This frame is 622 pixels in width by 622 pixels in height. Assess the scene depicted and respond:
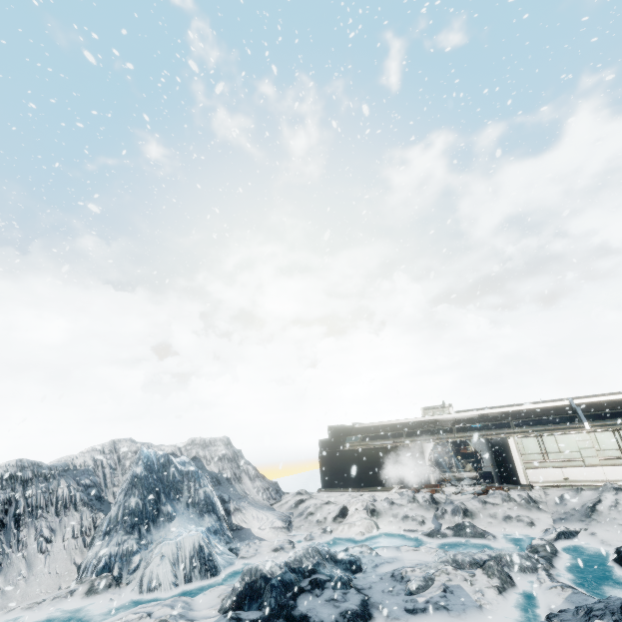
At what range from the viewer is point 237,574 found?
13330 mm

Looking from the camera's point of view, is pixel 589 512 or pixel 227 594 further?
pixel 589 512

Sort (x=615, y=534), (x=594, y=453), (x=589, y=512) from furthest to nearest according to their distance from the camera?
1. (x=594, y=453)
2. (x=589, y=512)
3. (x=615, y=534)

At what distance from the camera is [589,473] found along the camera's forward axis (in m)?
17.8

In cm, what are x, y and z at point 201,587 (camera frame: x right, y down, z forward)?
(-426, 1080, 1225)

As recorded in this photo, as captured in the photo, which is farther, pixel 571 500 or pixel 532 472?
pixel 532 472

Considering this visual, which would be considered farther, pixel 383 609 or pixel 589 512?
pixel 589 512

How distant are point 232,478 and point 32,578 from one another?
11302 millimetres

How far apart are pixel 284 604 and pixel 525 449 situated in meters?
17.3

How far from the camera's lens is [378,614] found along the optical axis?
8.97 meters

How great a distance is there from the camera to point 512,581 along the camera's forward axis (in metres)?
9.95

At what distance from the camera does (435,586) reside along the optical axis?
32.5 ft

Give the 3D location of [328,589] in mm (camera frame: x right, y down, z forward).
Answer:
(558, 8733, 9869)

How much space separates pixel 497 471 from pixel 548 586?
1144 centimetres

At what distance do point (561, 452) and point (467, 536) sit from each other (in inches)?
348

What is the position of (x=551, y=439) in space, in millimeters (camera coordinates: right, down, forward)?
(14317, 7772, 19052)

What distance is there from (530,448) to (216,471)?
68.0ft

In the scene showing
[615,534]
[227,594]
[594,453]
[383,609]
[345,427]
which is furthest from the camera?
[345,427]

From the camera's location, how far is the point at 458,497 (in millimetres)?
19144

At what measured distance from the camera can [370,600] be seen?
9504mm

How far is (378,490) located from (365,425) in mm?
6190

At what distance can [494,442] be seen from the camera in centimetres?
2057

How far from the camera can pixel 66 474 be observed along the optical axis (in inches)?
712
